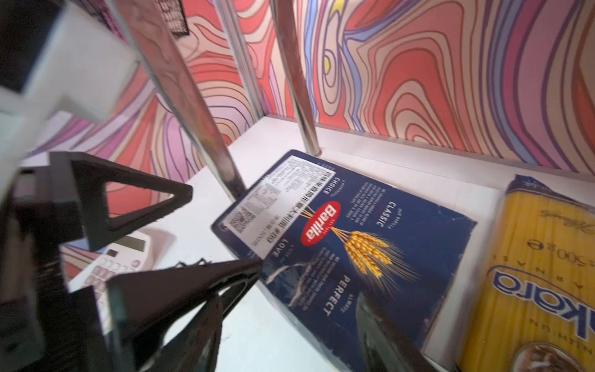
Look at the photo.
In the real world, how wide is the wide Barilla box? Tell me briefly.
Maybe 21.5 cm.

